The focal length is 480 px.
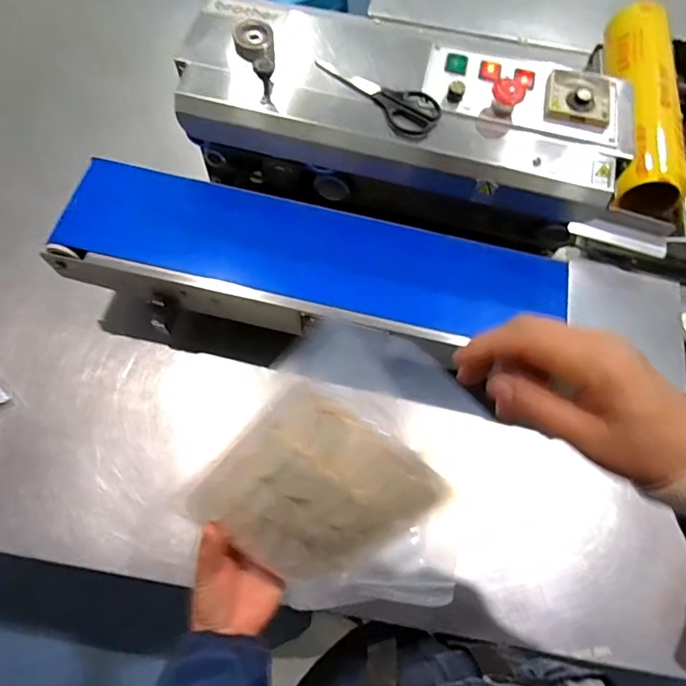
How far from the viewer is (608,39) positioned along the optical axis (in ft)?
2.776

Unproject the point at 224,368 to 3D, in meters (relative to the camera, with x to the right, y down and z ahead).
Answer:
(-0.170, 0.036, 0.696)

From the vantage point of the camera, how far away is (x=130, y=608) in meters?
1.133

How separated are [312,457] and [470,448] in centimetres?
37.7

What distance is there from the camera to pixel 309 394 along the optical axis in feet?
1.050

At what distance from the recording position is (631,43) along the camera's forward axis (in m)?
0.780

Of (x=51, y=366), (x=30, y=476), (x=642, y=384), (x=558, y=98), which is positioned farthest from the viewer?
(x=51, y=366)

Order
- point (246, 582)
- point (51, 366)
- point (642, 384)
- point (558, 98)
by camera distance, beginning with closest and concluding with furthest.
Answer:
point (642, 384), point (246, 582), point (558, 98), point (51, 366)

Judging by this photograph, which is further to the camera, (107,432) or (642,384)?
(107,432)

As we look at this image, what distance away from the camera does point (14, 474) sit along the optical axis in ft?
1.991

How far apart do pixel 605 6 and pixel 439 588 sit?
1.152m

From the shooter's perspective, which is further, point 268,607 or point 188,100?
point 188,100

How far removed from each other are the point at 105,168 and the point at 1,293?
0.264 metres

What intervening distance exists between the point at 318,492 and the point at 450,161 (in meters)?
0.392

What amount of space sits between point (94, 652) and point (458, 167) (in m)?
1.277

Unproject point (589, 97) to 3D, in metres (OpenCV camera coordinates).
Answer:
(0.275, -0.274, 0.530)

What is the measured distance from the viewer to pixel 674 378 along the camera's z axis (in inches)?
23.17

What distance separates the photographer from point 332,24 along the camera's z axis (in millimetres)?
597

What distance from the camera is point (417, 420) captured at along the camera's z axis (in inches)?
26.15

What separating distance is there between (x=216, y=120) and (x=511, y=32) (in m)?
0.758

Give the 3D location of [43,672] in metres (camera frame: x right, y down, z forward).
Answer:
(-0.658, 0.723, 1.086)

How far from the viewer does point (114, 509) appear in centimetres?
62.1

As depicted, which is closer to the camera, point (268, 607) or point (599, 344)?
point (599, 344)
